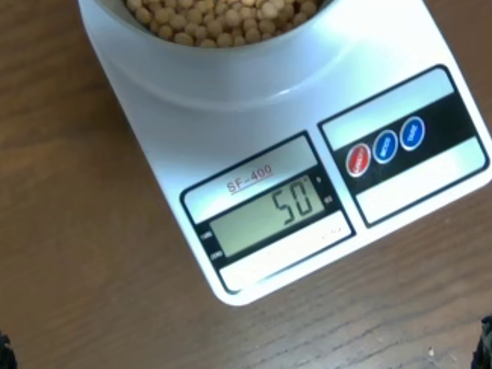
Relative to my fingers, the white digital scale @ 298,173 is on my right.
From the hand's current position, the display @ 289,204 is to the right.
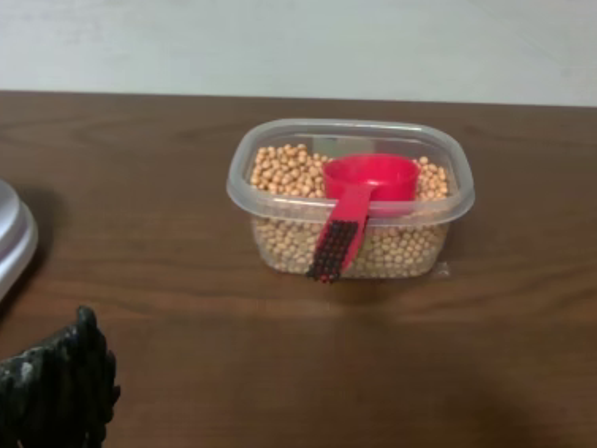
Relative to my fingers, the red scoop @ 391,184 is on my right.
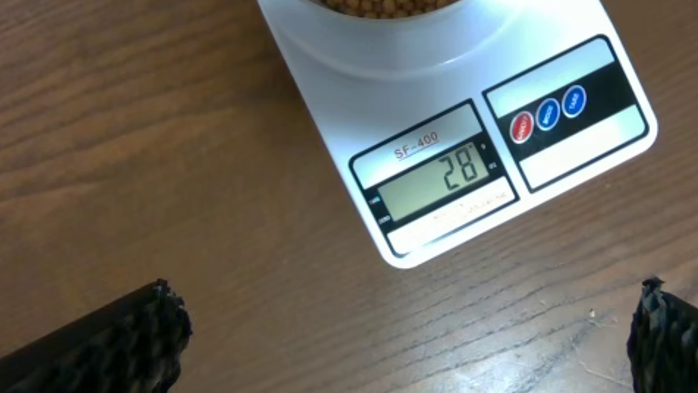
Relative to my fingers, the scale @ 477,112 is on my right.
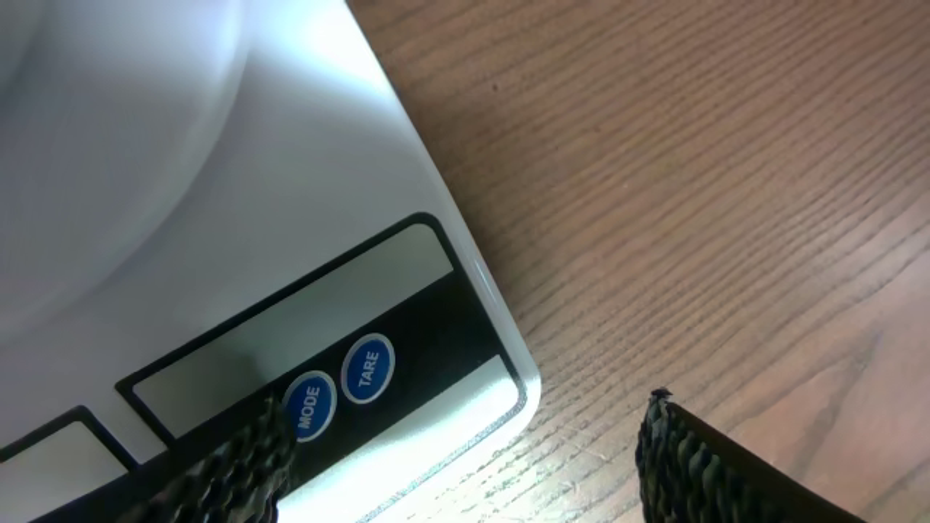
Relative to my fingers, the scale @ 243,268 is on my left.
